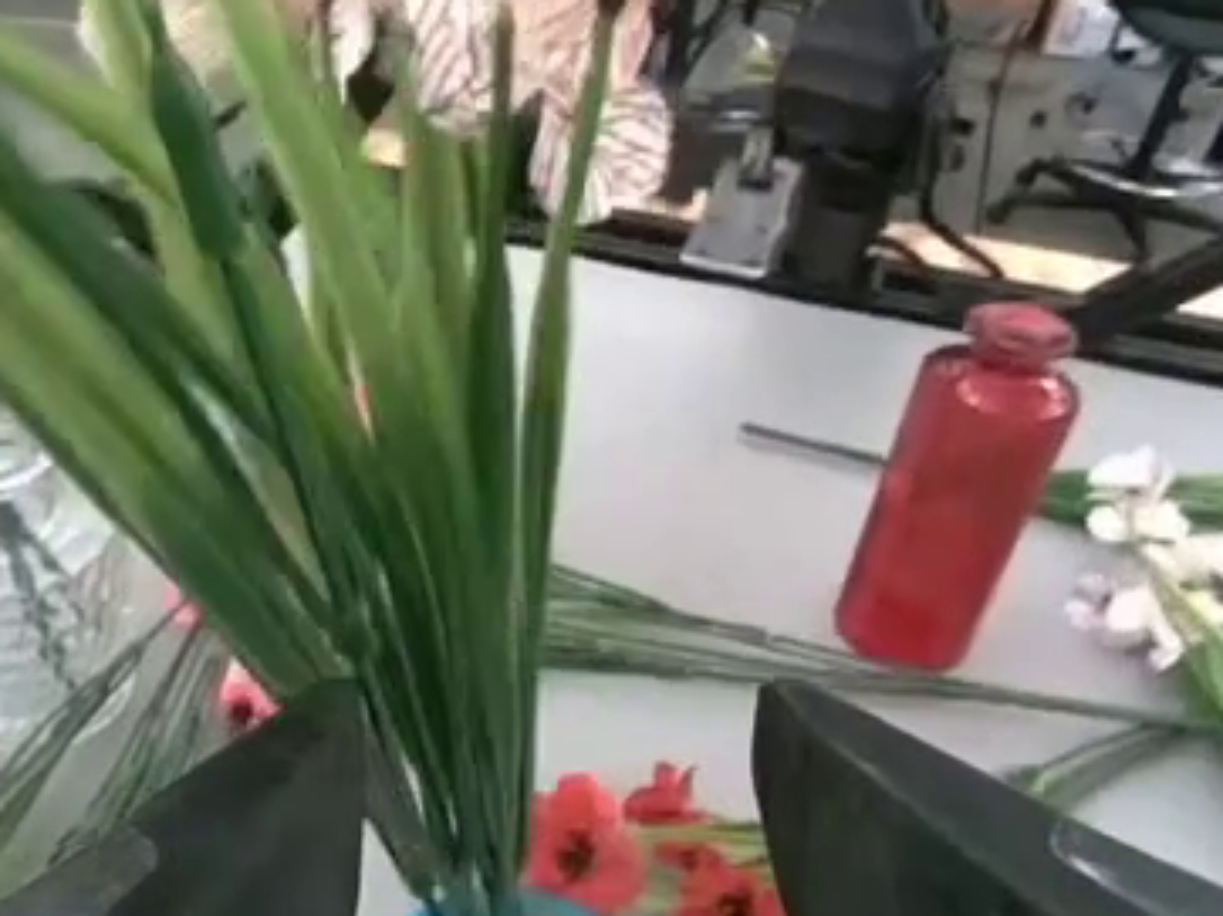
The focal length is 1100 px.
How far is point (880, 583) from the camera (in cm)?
40.4
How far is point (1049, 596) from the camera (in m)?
0.451
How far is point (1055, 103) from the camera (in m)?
3.505
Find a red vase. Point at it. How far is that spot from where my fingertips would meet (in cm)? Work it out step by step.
Where the fingertips would meet: at (561, 736), depth ≈ 11.0 cm
Red vase: at (994, 403), depth ≈ 35.5 cm
Ahead = object depth − fingertip depth = 35.5 − 11.0 = 24.5 cm
Right of the fingertips ≈ 16.4 cm
Down from the fingertips ≈ -6.5 cm
Distance = √(ahead² + right² + down²) = √(24.5² + 16.4² + (-6.5)²) = 30.2 cm
